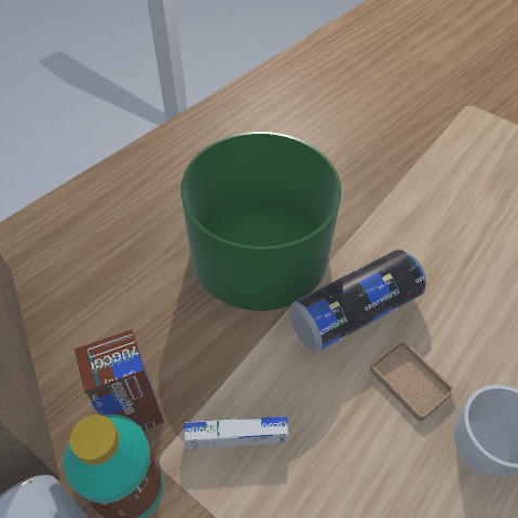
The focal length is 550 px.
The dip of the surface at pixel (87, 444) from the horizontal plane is 0 deg.
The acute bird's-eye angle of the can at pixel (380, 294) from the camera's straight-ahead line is 59 deg.
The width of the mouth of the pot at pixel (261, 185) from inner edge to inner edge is 14.9 cm.
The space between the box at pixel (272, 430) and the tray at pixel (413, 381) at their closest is 9.9 cm.
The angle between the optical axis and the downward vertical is 36 deg.
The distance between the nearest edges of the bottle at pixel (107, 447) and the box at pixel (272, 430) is 2.7 cm.
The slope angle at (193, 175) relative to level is 89 deg.
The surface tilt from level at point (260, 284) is 90 deg.
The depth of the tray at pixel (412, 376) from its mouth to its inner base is 0.8 cm.
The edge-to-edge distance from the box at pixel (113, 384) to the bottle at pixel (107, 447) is 1.2 cm.
